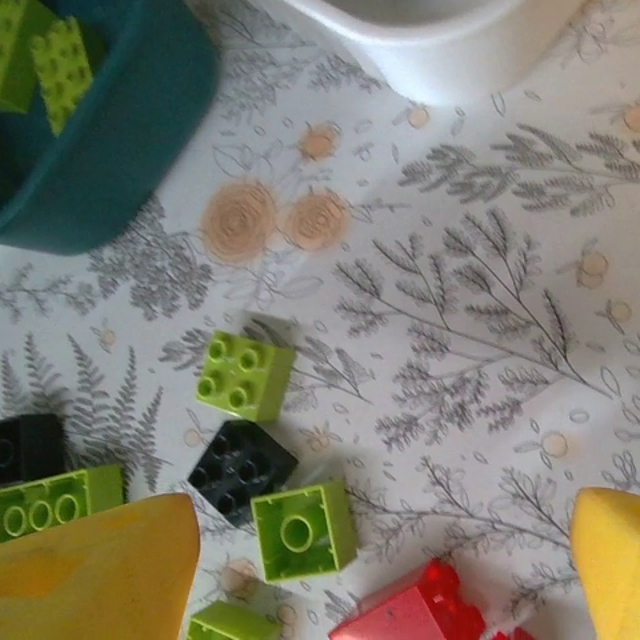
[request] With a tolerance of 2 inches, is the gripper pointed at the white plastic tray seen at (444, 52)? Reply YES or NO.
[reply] NO
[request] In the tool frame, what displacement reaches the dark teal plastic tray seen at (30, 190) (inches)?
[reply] left 5.5, up 1.2, forward 5.5
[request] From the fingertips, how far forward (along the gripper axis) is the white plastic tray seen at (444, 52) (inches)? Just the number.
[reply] 4.8
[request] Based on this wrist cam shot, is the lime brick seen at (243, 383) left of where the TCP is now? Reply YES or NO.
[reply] YES
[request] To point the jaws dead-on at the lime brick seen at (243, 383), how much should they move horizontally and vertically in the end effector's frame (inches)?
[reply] left 2.2, down 1.7
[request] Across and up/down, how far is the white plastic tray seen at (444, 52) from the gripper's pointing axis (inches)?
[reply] right 0.8, up 3.1
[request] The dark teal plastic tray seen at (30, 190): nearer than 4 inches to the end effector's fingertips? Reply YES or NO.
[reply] NO
